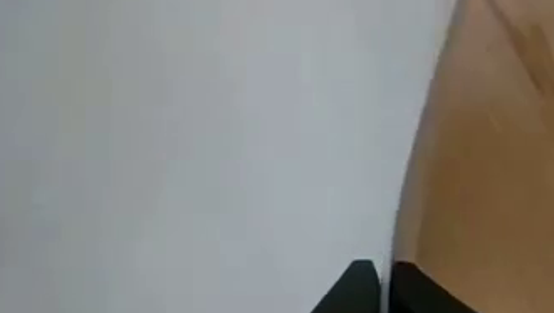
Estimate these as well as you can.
Is the spot at x=183, y=140 nearer the camera than the spot at x=524, y=175, or is it the reverse?
=> the spot at x=183, y=140
How far is the spot at x=47, y=135 from where the picture was taken?
=> 206 mm
Q: distance between the spot at x=183, y=140 and the spot at x=519, y=133?
=> 143 mm
I'd like the distance from the camera to the spot at x=118, y=83.
=> 203 mm
How much distance separates the camera from the spot at x=519, y=133?
=> 231 mm
Please verify whether the lens is less than 90 mm from the spot at x=66, y=187. (yes/no)
=> no
How far away from the viewer does the spot at x=541, y=224 sit?
=> 222 mm
